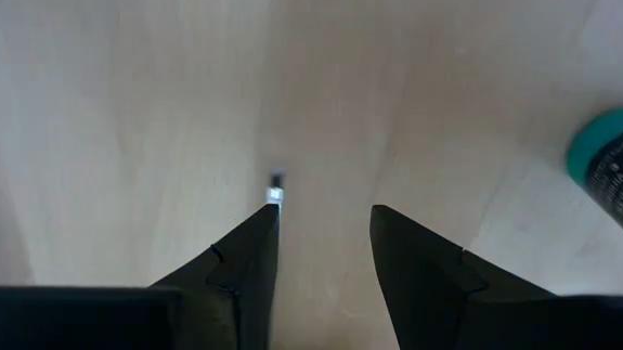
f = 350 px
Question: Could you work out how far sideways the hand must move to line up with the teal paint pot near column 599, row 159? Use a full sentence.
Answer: Measured left/right from the fingertips, the teal paint pot near column 599, row 159 sits 90mm right.

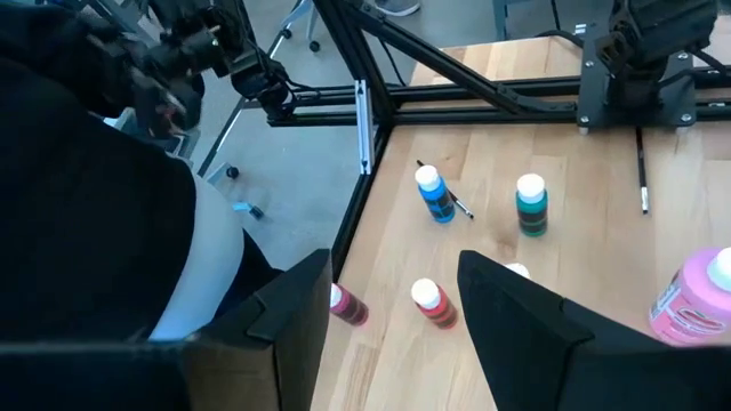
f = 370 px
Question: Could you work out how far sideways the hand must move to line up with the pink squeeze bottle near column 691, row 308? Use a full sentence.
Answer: Measured left/right from the fingertips, the pink squeeze bottle near column 691, row 308 sits 244mm right.

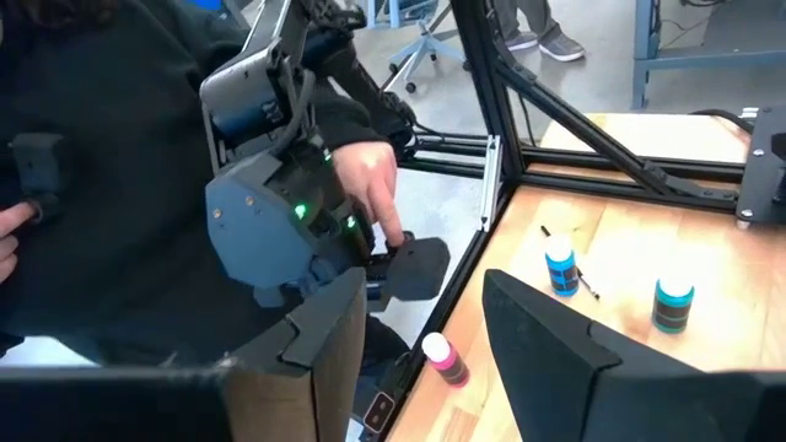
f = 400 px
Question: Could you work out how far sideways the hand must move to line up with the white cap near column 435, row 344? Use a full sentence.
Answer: Measured left/right from the fingertips, the white cap near column 435, row 344 sits 39mm right.

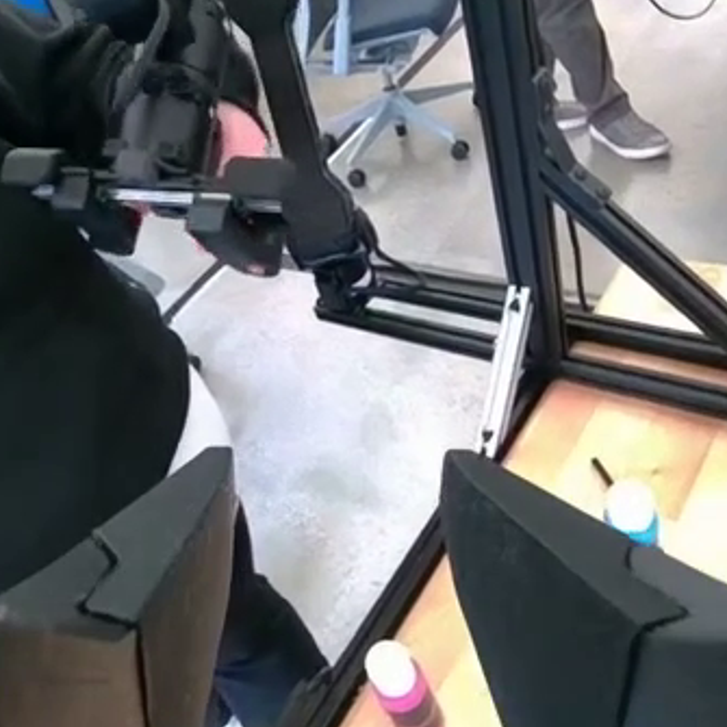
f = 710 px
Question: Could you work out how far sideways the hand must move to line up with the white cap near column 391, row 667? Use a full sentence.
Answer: Measured left/right from the fingertips, the white cap near column 391, row 667 sits 58mm right.

